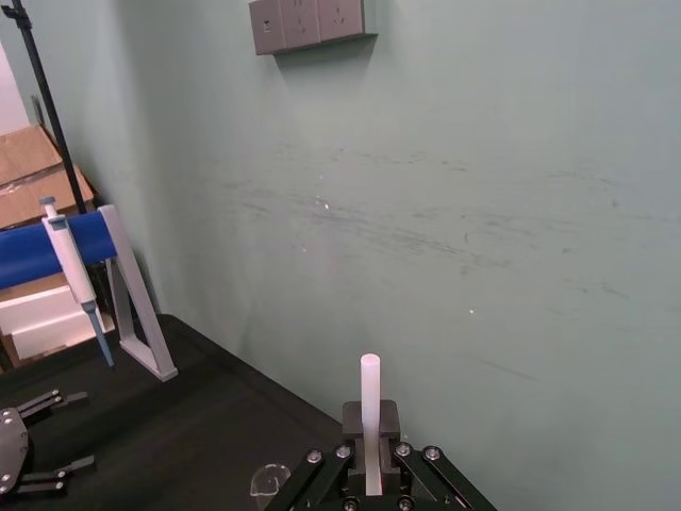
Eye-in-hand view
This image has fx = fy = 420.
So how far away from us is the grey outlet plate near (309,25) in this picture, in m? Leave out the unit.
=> 0.68
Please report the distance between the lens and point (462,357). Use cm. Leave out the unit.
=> 74
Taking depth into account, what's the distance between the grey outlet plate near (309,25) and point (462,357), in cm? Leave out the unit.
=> 62
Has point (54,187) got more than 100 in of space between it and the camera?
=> No
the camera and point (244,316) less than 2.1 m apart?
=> Yes
